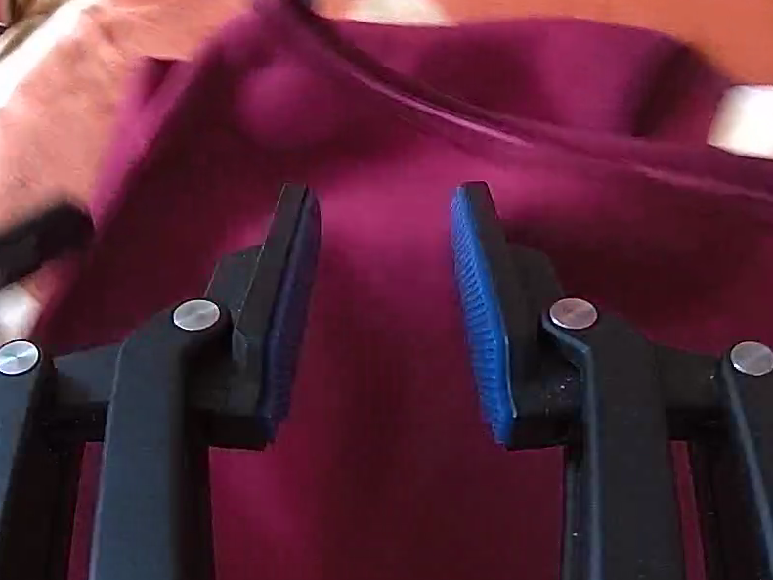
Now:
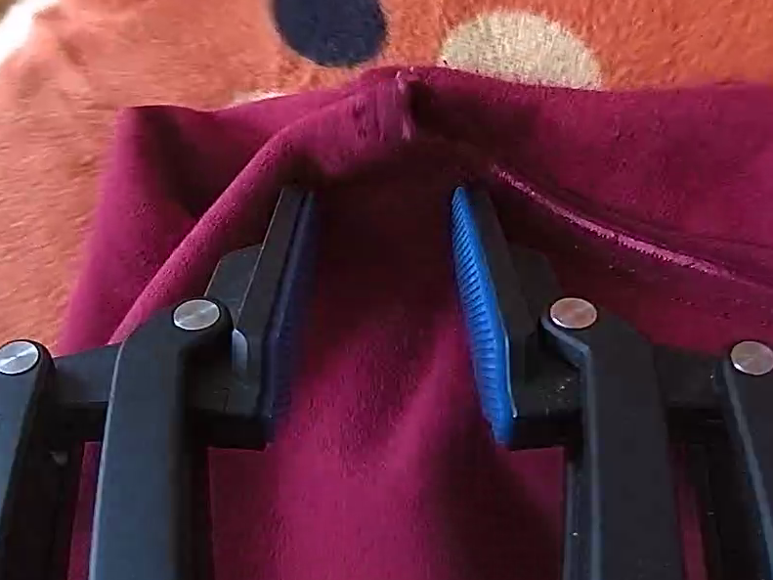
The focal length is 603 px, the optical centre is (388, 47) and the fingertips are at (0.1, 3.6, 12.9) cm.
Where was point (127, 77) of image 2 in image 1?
[149, 47]
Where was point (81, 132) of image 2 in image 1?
[114, 88]
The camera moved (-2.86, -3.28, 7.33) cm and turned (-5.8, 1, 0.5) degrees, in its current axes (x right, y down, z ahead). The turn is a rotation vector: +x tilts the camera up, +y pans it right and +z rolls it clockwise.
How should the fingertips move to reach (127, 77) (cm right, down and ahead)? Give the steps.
Match in image 1: (149, 47)
Lens distortion: large, but it mostly cancels out here
With the camera's turn undone = (149, 47) rotated by (5.8, -1, -0.5) degrees = (135, -12)
Parallax in y = -12 - 77 = -89 px
Pixels from centre = -12 - 47 = -59 px
Depth = (focal length · move down - pixels from centre · move ahead) / parallax = (603 · (-3.28) - (-59) · 7.33) / (-89) = (-1977.84 - (-432.47)) / (-89) = -1545.37 / (-89) = 17.4 cm
Right of the camera ≈ -8.1 cm
Down from the camera ≈ 0.9 cm
Offset = (right, down, depth) - fingertips = (-8.1, 0.9, 17.4) - (0.1, 3.6, 12.9) = (-8.2, -2.7, 4.5) cm
Between the fingers? no
